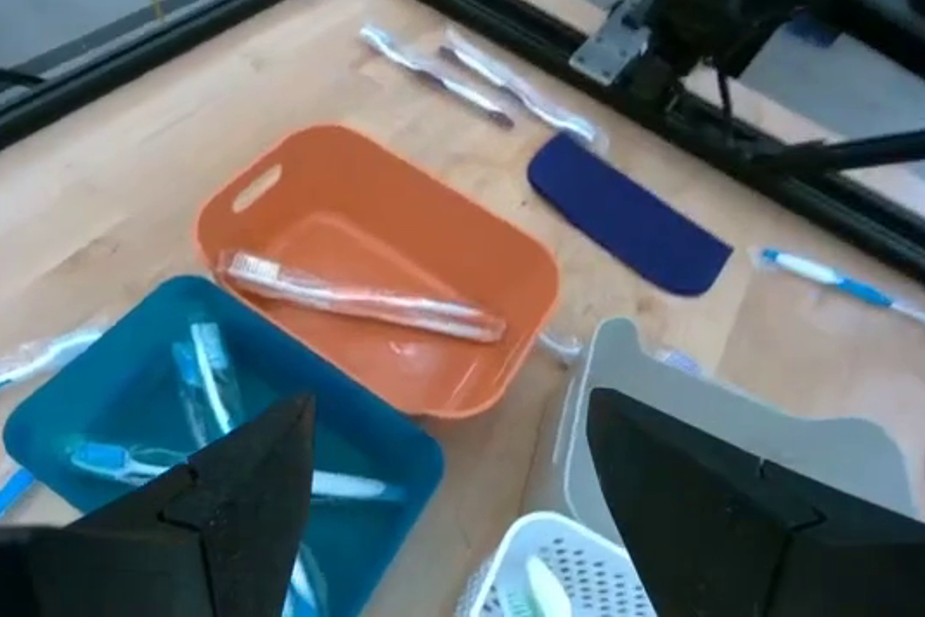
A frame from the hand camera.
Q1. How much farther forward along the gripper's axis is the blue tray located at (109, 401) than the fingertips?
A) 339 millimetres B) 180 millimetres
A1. B

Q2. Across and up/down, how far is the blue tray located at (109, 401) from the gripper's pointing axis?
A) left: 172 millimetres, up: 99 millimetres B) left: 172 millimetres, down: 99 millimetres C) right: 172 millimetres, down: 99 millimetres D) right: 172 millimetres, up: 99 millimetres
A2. B

